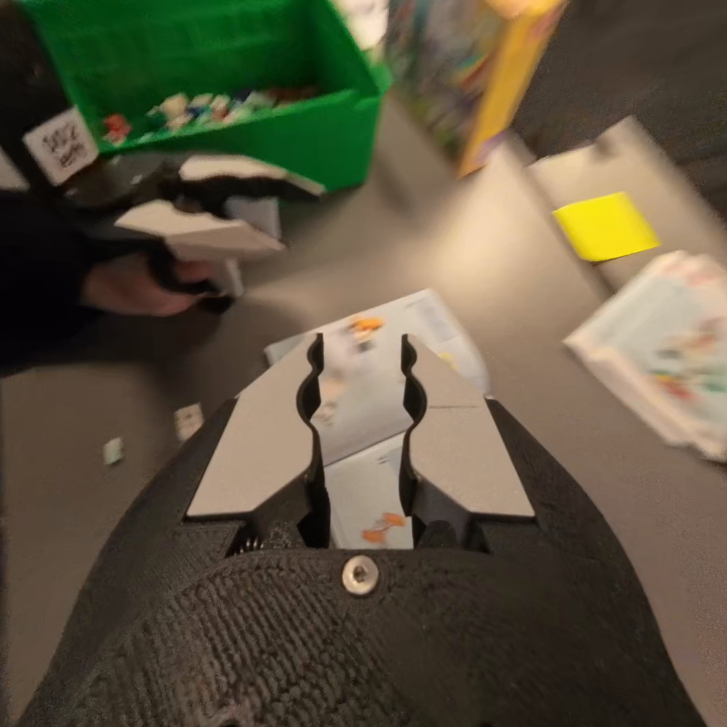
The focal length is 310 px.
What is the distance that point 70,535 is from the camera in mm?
237

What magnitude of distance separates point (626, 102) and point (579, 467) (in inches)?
81.96

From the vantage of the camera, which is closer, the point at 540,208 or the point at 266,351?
the point at 266,351

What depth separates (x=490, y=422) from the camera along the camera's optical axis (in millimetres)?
85

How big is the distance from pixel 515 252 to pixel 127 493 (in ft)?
1.420

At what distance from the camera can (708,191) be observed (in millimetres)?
1429

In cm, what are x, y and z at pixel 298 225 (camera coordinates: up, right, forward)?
(15.1, -7.1, 33.4)

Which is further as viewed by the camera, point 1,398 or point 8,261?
point 1,398

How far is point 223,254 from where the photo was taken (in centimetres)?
16.9

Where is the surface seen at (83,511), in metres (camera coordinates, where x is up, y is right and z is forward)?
(-0.118, -0.223, 0.243)

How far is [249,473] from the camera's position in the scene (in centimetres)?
7.2

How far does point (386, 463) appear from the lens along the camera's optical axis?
257 millimetres

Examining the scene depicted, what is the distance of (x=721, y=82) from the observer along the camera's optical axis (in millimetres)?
1671

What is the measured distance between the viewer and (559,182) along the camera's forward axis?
369 millimetres

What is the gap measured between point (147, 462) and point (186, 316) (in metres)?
0.135

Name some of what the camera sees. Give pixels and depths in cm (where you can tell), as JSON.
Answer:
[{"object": "yellow box", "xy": [492, 78], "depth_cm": 27.2}, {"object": "open booklet", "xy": [393, 342]}, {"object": "yellow note", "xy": [606, 226], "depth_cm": 35.0}, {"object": "grey desk", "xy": [393, 244], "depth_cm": 33.2}]

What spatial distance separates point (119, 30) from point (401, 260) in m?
0.360

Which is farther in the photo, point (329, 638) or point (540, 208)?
point (540, 208)
